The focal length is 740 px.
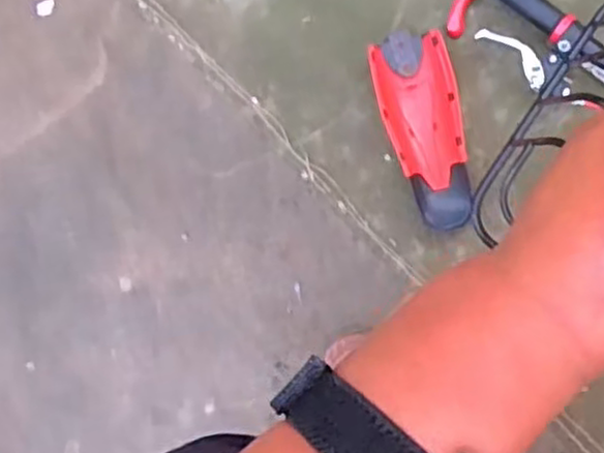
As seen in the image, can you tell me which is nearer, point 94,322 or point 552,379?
point 552,379

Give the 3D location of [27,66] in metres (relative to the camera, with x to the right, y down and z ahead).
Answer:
(-0.285, -0.173, 0.821)

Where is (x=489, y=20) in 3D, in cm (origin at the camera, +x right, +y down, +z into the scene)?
(19.7, -21.7, 73.5)

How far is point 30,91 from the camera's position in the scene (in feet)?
2.677

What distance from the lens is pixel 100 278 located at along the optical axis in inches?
31.66

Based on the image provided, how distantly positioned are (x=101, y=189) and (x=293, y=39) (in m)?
0.251

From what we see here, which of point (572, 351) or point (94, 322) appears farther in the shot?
point (94, 322)

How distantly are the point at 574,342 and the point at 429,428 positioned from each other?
2.12 inches

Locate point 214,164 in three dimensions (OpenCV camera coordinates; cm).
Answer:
(-8.7, -6.6, 78.5)

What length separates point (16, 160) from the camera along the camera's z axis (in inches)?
32.33

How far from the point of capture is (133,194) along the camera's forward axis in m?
0.806

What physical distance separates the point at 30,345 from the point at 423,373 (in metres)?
0.656

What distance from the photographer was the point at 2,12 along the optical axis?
32.60 inches

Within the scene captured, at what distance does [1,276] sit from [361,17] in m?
0.452

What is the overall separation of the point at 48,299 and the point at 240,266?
19.8 centimetres

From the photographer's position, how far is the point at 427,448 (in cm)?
22.8

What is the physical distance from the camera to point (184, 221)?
0.793m

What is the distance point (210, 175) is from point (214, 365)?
7.41 inches

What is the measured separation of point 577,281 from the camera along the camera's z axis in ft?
0.767

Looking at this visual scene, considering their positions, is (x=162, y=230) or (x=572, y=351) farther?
(x=162, y=230)

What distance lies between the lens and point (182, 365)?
770 mm
